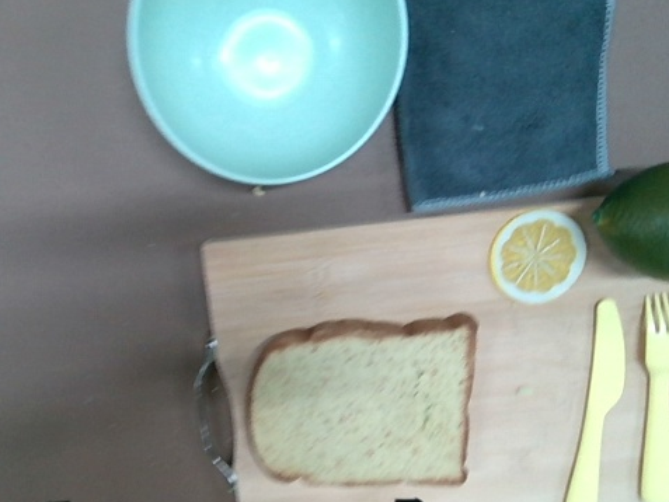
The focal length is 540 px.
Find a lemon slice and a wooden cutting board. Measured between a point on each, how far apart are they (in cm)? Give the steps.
Lemon slice: pixel (537, 255), depth ≈ 33.2 cm
Wooden cutting board: pixel (406, 269), depth ≈ 33.7 cm
Offset in the image plane ≈ 8.1 cm
Depth offset = 33.7 − 33.2 = 0.5 cm
Distance = √(offset in the image plane² + depth offset²) = √(8.1² + 0.5²) = 8.1 cm
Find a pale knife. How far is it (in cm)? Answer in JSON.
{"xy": [609, 351], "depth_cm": 35.2}
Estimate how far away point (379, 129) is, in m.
0.327
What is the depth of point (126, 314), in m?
0.354
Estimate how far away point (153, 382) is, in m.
0.368
